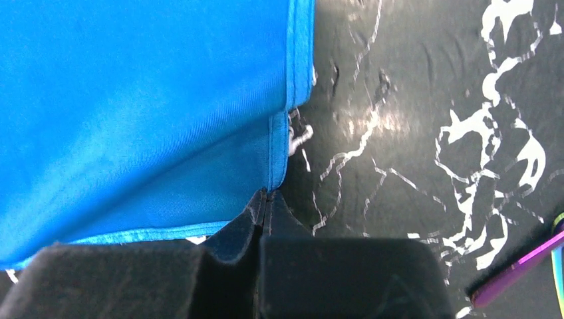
Between the point at column 77, row 165 and the point at column 322, row 40, the one lying at greater depth is the point at column 77, row 165.
Between the point at column 278, row 226 and the point at column 168, row 201, the one lying at greater depth is the point at column 168, row 201.
The straight-line distance between the point at column 44, row 141 and the point at column 18, row 171 is 1 inch.
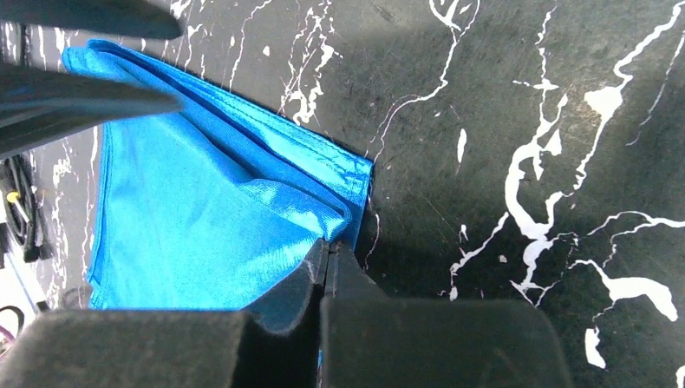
Between the point at column 187, row 275 and the point at column 355, row 227, the one lying at greater depth is the point at column 187, row 275.
Between the point at column 140, row 248 and the point at column 250, row 42, the one lying at greater depth is the point at column 140, row 248.
The straight-line distance between the point at column 62, row 233 and the point at column 250, row 42 is 15 inches.
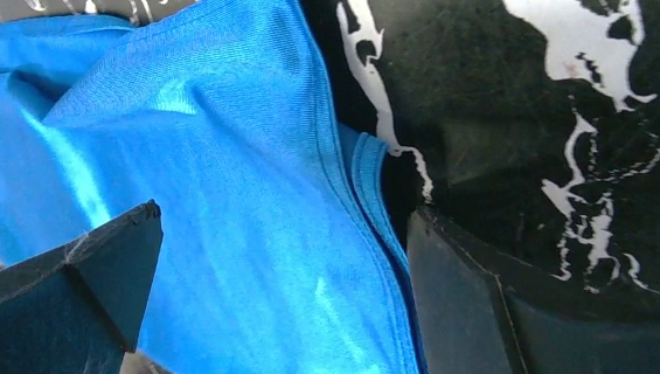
Between the point at column 431, row 50 and the point at column 176, row 261, the one lying at greater depth is the point at column 176, row 261.
Between the point at column 192, row 312 and the point at column 582, row 26, the one lying at greater depth is the point at column 192, row 312.
The straight-line distance between the point at column 582, row 26 and the point at column 113, row 78 is 7 inches.
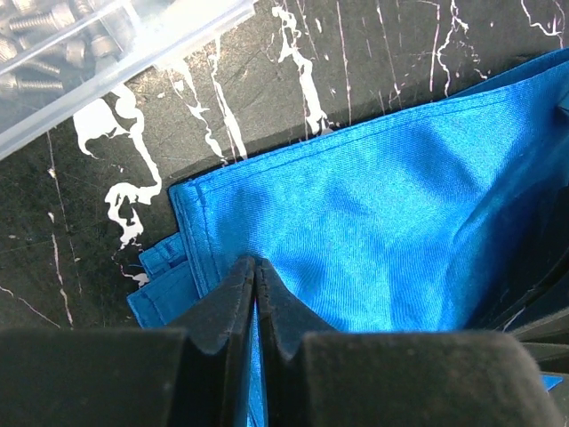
Between the point at column 568, row 347 and the point at column 374, row 200, the one lying at greater depth is the point at column 568, row 347.
Between the point at column 530, row 342 and the point at column 472, row 161, the one lying at greater depth is the point at column 530, row 342.
The straight-line distance between the point at column 530, row 342 and the point at column 227, row 408 is 9 inches.
